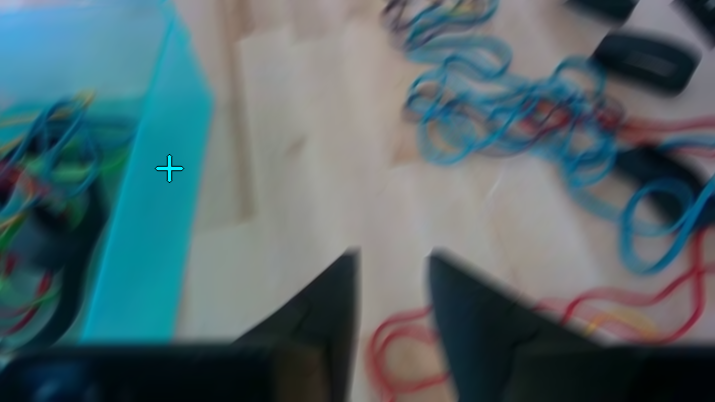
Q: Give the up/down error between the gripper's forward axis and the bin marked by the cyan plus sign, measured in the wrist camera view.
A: 0.3 inches up
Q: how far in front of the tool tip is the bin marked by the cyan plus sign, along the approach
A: About 3.7 inches
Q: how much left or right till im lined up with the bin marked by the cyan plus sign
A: 4.5 inches left
